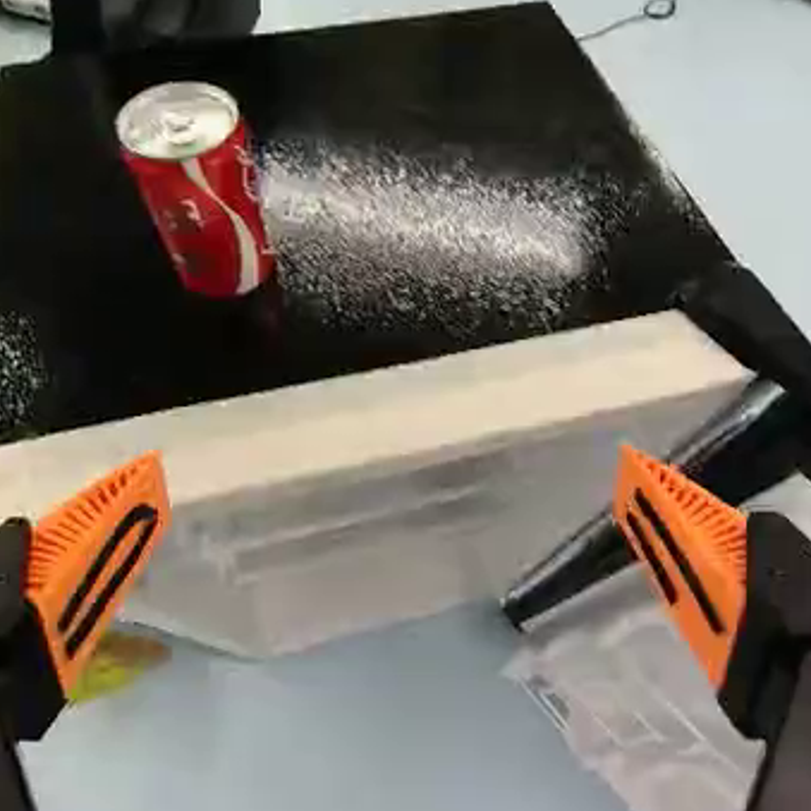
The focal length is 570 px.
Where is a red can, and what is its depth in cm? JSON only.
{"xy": [185, 137], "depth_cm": 26.6}
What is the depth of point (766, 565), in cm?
12.5
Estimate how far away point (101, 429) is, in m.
0.297
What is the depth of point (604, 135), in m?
0.415
